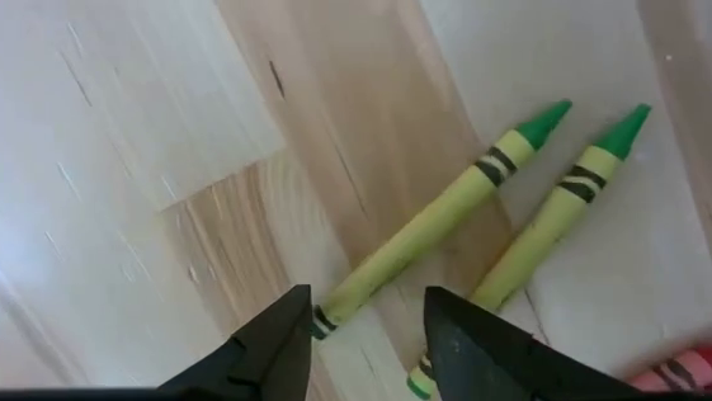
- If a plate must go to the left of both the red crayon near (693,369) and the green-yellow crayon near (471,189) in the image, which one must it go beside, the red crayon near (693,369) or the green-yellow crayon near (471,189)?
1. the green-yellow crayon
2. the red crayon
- 1
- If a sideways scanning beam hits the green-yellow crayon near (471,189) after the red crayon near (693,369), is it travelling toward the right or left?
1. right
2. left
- 2
